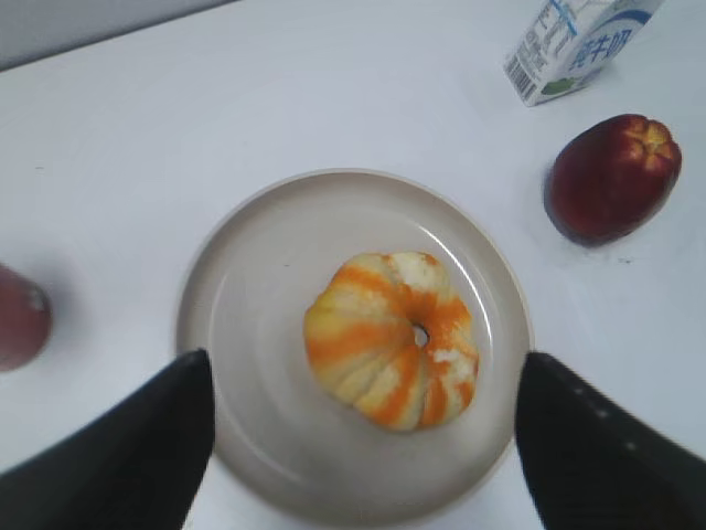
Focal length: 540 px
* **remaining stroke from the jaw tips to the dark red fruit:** 243mm
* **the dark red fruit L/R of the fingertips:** Right
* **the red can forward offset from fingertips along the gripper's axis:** 180mm
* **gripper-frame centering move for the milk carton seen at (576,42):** 150mm to the right and 75mm up
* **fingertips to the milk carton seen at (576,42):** 351mm
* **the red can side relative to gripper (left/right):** Left
